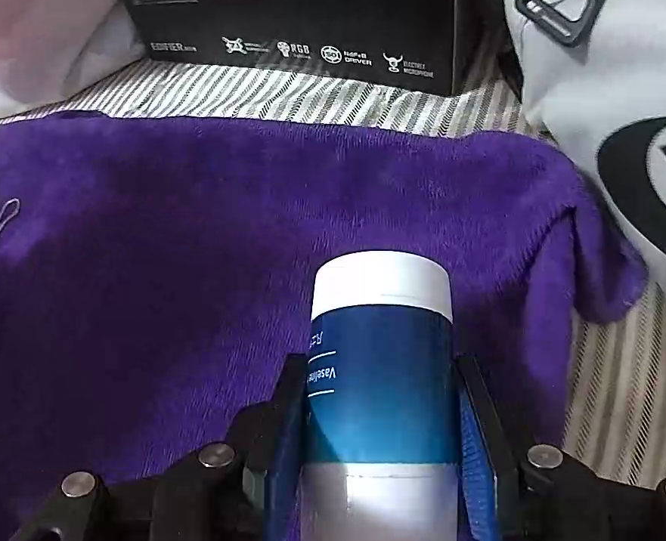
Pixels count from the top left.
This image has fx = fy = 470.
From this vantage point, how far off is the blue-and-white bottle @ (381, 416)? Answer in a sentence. The blue-and-white bottle @ (381, 416) sits about 8.6cm away.
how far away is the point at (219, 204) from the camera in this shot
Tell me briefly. Looks like 20.1cm.
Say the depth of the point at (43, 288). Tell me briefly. About 20.3cm.
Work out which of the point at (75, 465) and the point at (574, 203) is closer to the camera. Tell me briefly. Closer: the point at (574, 203)
